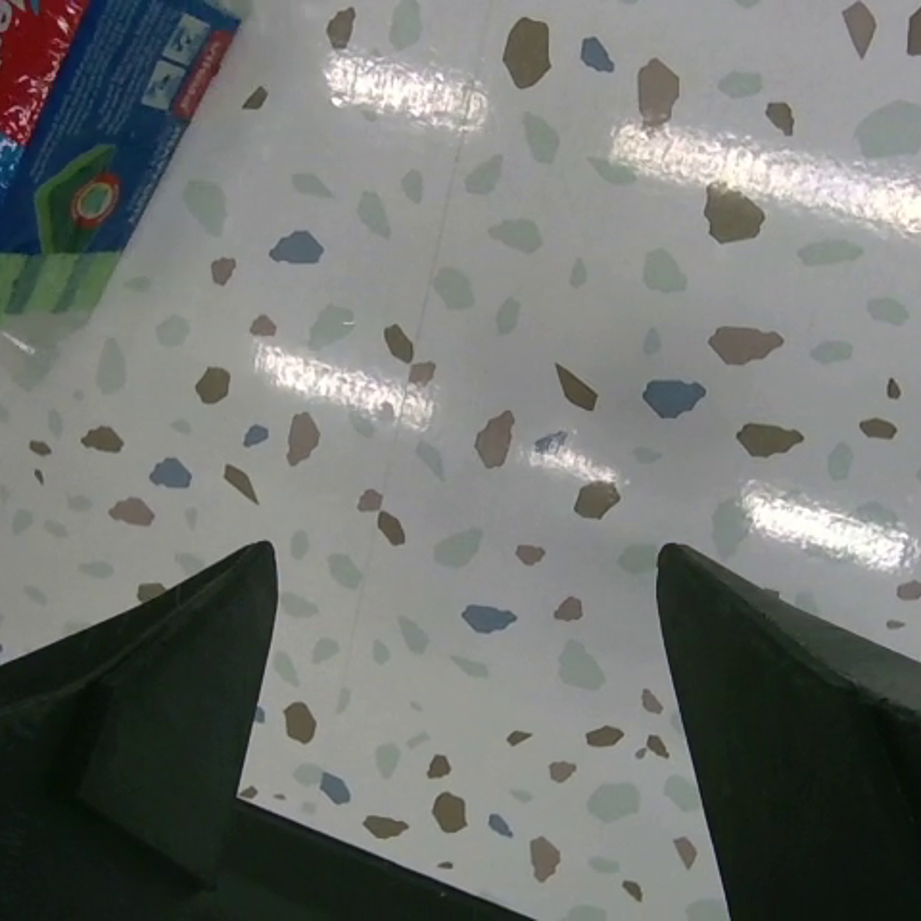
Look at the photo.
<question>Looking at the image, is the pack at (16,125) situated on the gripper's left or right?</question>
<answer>left</answer>
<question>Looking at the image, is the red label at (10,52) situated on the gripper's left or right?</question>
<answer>left</answer>
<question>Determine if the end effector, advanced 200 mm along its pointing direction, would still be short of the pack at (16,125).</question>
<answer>no</answer>
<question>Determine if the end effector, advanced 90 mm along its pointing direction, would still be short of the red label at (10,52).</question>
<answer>yes</answer>
